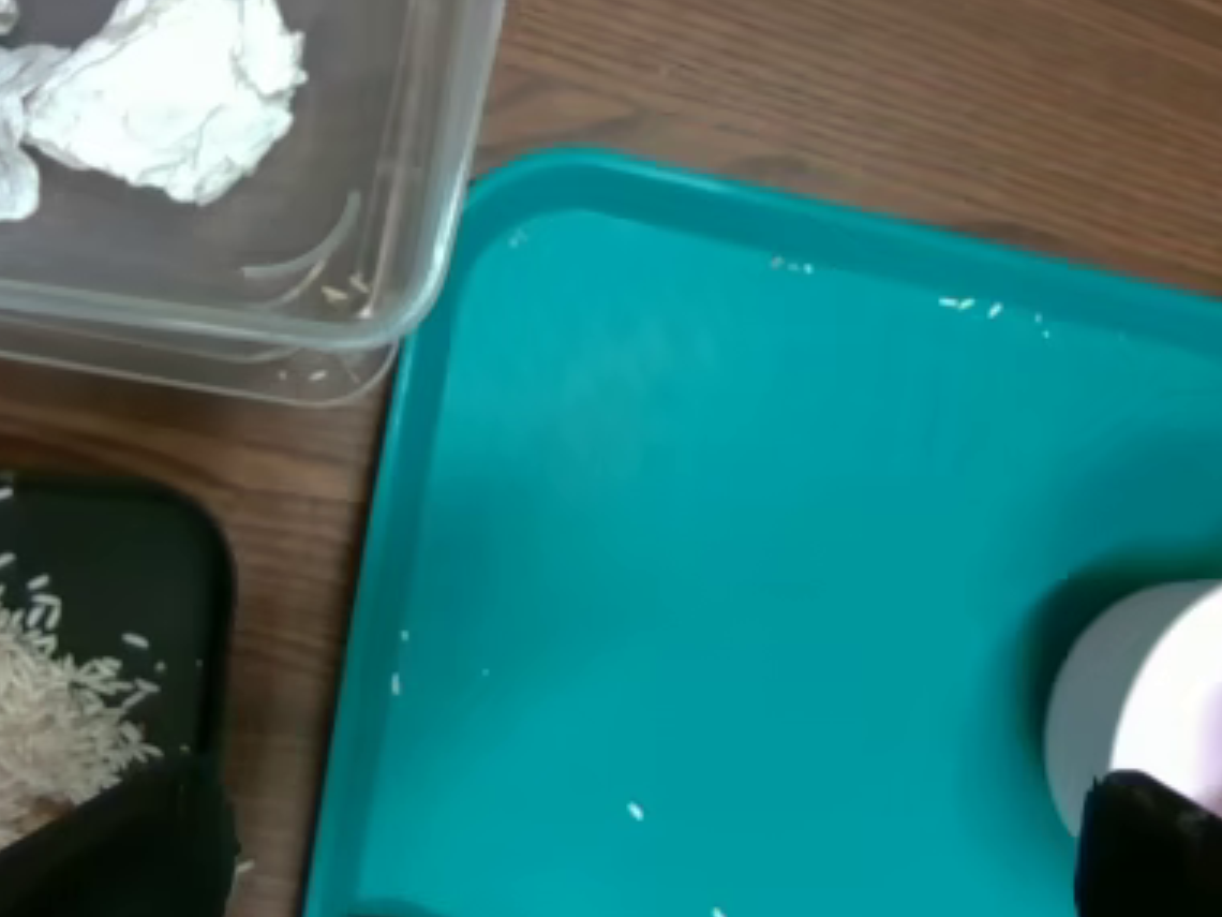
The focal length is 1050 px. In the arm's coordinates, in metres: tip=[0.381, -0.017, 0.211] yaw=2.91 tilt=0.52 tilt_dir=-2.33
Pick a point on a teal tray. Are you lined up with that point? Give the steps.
Teal tray: at (808, 442)
Going straight down, the gripper lands at: (452, 548)
Error right in the image ≈ 0.111 m
Error up in the image ≈ 0.031 m
Image right, in the arm's axes = (cos(yaw), sin(yaw)) = (cos(2.91), sin(2.91)) = (-0.973, 0.230)
Image up, in the arm's axes = (-sin(yaw), cos(yaw)) = (-0.230, -0.973)
Move = error right × image right + error up × image up = 0.111 × (-0.973, 0.230) + 0.031 × (-0.230, -0.973) = (-0.115, -0.005) m
Target = tip + move = (0.381, -0.017) + (-0.115, -0.005) = (0.266, -0.022) m
Length of the move = √((-0.115)² + (-0.005)²) = 0.115 m
Lined up (within 0.02 m)? 0.115 ≥ 0.02, so no
